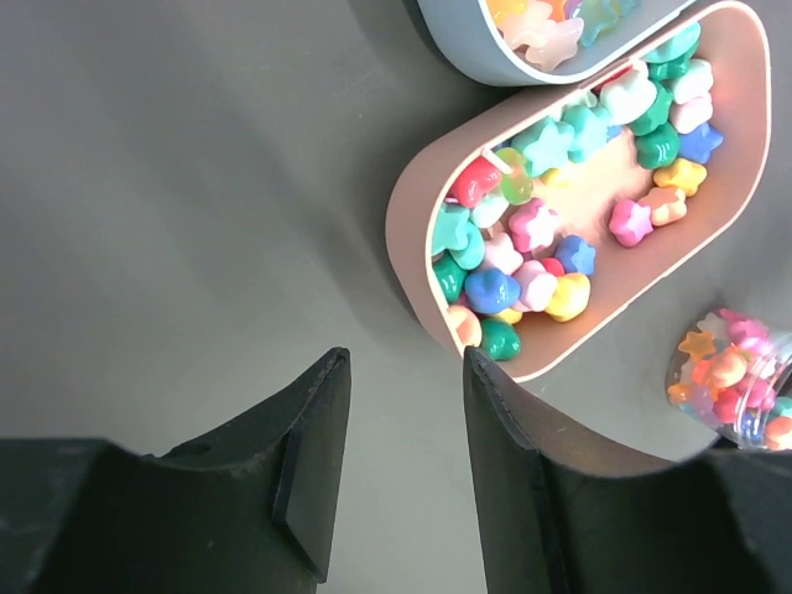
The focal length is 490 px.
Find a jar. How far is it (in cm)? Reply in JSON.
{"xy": [730, 370], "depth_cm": 30.0}
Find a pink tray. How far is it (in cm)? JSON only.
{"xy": [733, 43], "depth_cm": 21.3}
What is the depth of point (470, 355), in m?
0.138
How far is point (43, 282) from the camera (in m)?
0.153
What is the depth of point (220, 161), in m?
0.165
